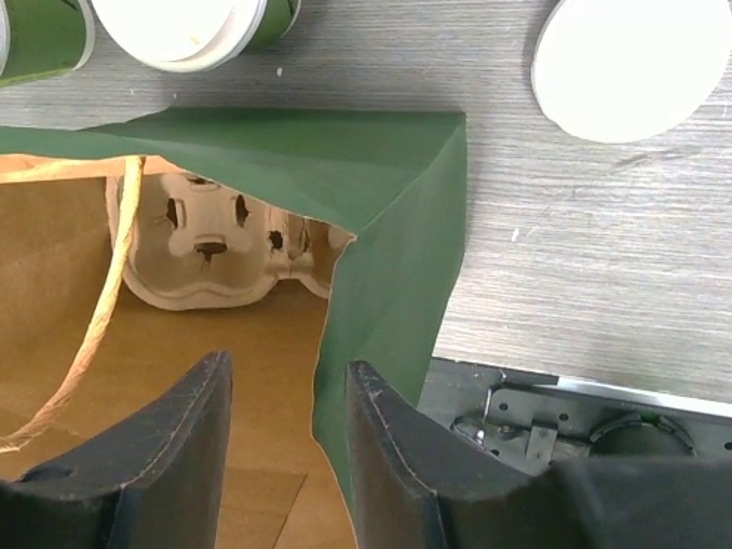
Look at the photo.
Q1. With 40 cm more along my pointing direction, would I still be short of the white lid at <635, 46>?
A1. no

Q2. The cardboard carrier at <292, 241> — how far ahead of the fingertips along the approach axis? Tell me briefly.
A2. About 17.3 cm, forward only.

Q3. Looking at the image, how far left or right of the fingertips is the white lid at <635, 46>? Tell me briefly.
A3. Maybe 17.3 cm to the right.

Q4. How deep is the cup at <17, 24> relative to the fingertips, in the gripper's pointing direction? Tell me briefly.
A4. 25.7 cm more.

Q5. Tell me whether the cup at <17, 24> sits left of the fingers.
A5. yes

